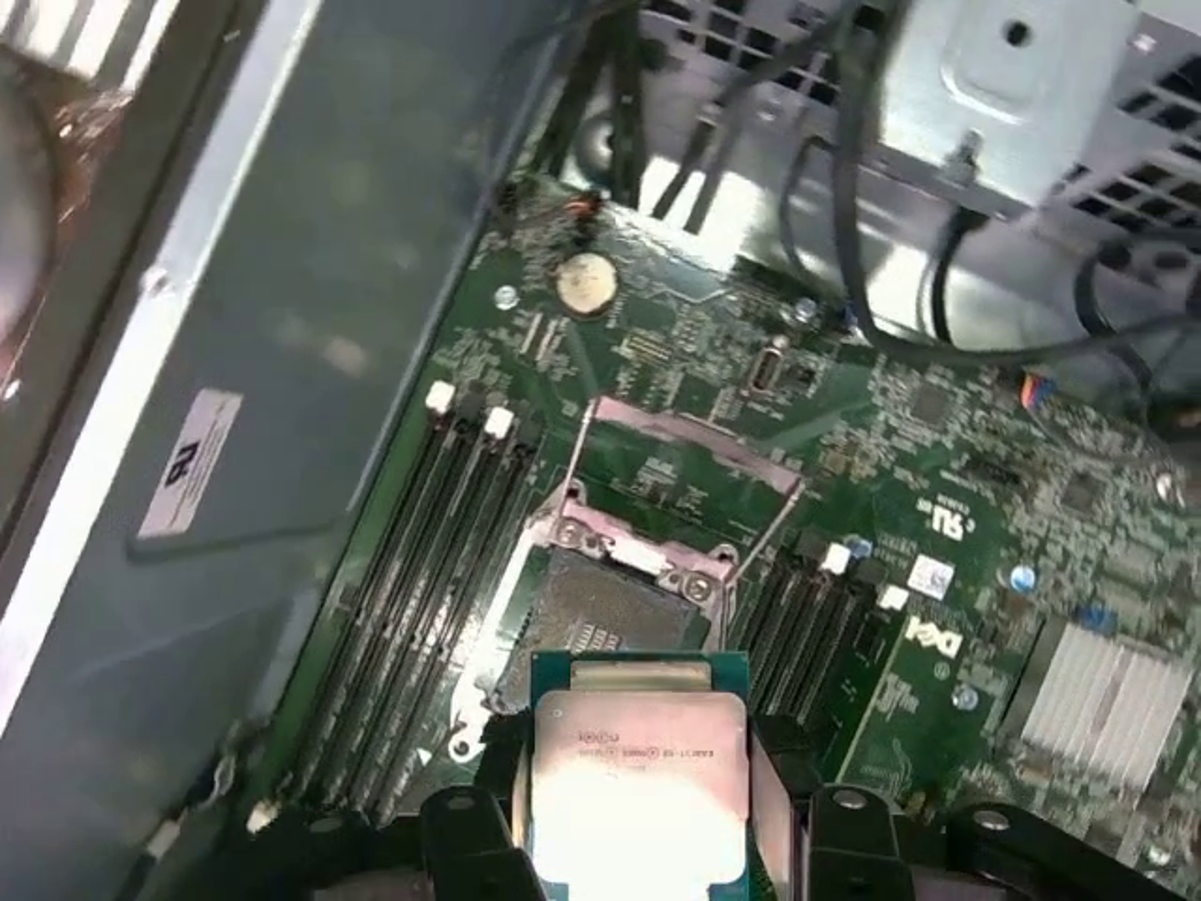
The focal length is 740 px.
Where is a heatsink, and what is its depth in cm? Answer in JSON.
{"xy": [1111, 701], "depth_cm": 24.0}
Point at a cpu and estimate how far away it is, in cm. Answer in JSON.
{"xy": [638, 768], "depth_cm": 14.4}
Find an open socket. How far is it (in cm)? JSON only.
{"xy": [605, 597], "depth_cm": 24.8}
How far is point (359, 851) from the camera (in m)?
0.10
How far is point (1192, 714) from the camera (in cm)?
24.7
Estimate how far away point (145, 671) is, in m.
0.15
